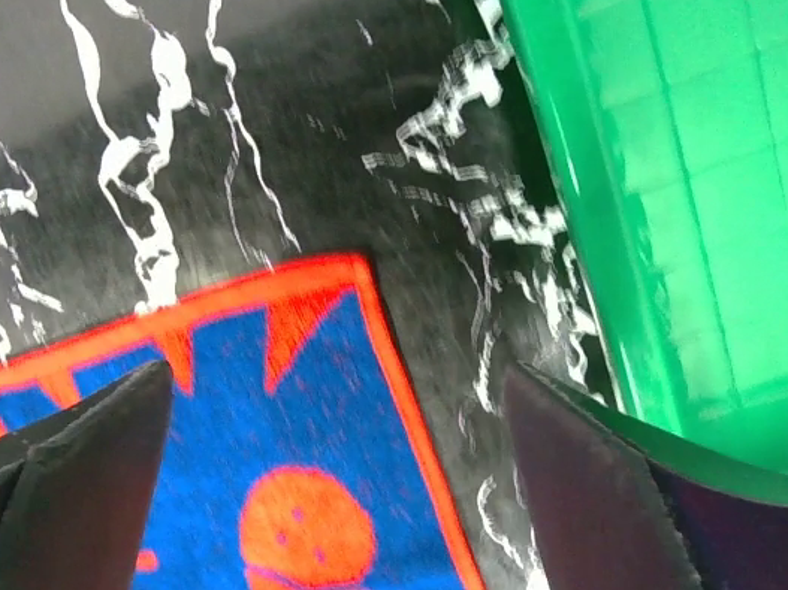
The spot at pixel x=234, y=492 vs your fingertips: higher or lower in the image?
lower

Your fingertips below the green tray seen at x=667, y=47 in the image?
yes

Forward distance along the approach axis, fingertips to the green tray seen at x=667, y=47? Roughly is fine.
approx. 8 cm

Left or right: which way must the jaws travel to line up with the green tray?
right

